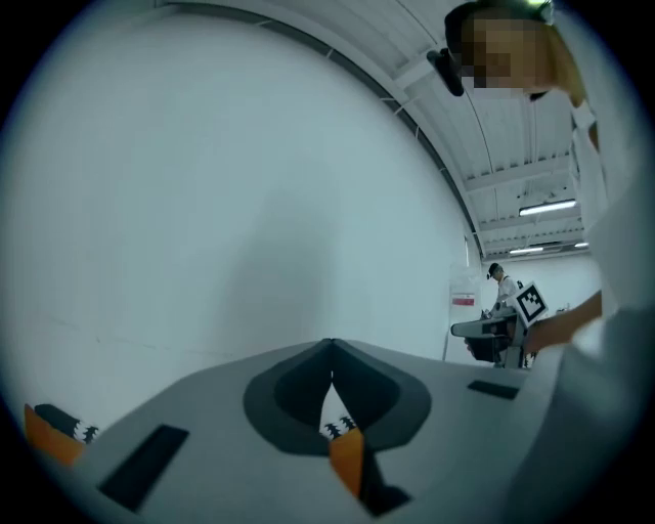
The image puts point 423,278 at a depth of 811mm.
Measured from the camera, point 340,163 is 526mm away.
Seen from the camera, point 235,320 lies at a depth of 296mm.
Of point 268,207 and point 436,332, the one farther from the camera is point 436,332.
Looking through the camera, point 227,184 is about 309mm away.
